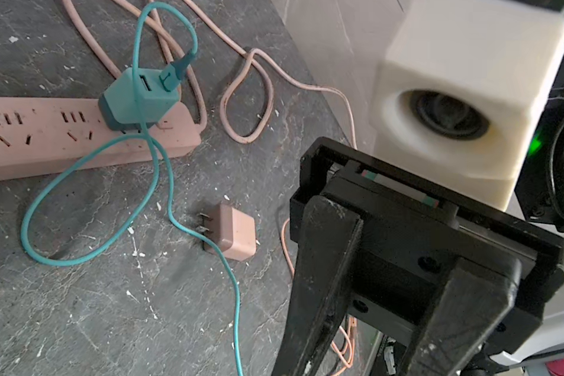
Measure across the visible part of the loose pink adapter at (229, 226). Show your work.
Actual size: about 5.9 cm
Edge pixels: (210, 207), (255, 253)
Size in the image = sqrt((255 - 210)^2 + (253 - 207)^2) = 64 px
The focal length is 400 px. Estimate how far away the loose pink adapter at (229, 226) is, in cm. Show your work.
Distance from the camera = focal length * actual size / size in the image = 400 * 5.9 / 64 = 36.9 cm
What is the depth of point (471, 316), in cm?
12.1
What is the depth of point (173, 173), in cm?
37.7
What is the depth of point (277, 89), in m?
0.602
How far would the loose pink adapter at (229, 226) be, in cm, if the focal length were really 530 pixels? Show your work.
Distance from the camera = focal length * actual size / size in the image = 530 * 5.9 / 64 = 48.9 cm
